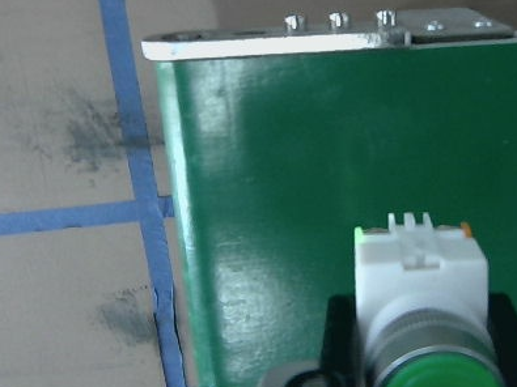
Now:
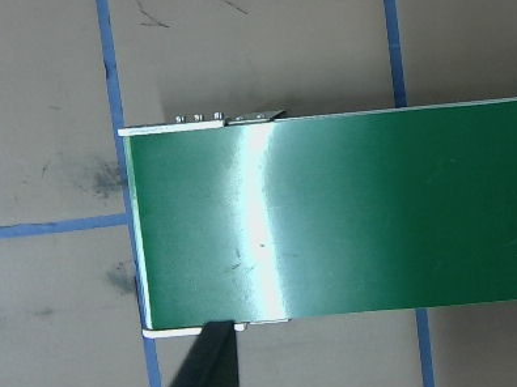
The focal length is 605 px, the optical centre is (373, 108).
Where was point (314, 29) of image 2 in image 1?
out of view
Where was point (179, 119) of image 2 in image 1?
[294, 24]
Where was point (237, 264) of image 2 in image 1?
hidden
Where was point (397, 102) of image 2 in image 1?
out of view
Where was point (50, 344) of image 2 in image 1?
out of view
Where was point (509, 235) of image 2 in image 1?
out of view
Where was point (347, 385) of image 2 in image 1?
out of view
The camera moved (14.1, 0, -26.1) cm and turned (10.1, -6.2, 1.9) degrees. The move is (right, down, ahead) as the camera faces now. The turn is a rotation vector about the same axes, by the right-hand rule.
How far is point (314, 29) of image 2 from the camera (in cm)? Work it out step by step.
In image 1: out of view, so can't triangulate
Depth ≈ 50.9 cm
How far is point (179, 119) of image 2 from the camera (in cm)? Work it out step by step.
In image 1: (294, 24)
Lens distortion: small
With the camera's turn undone = (294, 24) rotated by (-10.1, 6.2, -1.9) degrees = (360, 133)
Parallax in x = 360 - 179 = 181 px
Pixels from centre = 360 - 373 = -13 px
Depth = (focal length × move right - pixels from centre × move ahead) / parallax = (605 × 14.1 - (-13) × (-26.1)) / 181 = (8530.5 - 339.3) / 181 = 8191.2 / 181 = 45.3 cm
